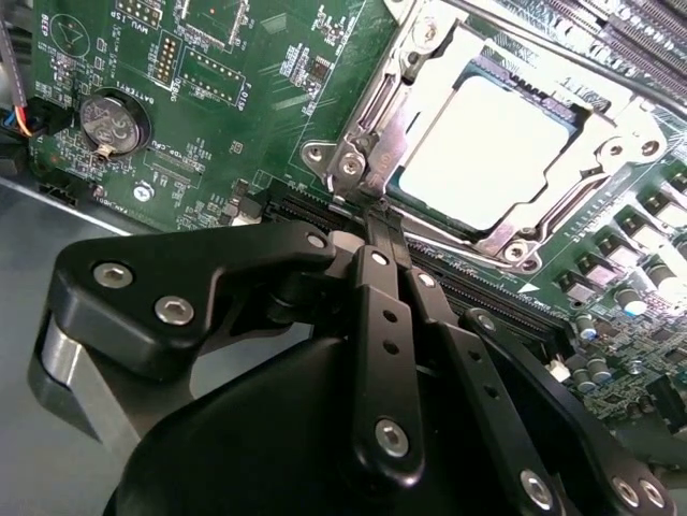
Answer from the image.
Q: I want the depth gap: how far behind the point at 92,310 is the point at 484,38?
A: ~0.050 m
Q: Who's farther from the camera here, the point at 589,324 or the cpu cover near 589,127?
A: the point at 589,324
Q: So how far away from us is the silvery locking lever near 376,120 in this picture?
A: ~0.133 m
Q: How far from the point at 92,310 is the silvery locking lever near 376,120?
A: ~0.098 m
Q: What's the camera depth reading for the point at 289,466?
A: ~0.061 m
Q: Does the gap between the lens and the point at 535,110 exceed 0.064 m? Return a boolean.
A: true
